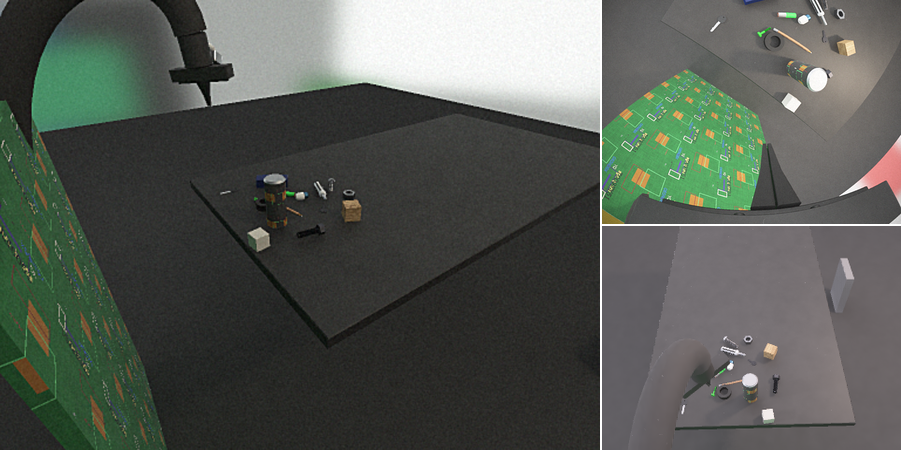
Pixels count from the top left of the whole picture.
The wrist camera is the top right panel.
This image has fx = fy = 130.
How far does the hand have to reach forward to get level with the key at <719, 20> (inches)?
11.5 in ahead.
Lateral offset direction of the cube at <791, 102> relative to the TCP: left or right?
It's right for the cube at <791, 102>.
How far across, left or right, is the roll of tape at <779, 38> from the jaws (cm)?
For the roll of tape at <779, 38>: 6.5 cm to the right.
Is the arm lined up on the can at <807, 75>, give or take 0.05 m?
No.
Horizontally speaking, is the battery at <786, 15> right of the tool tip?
Yes.
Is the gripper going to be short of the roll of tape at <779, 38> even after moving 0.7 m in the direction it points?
No.
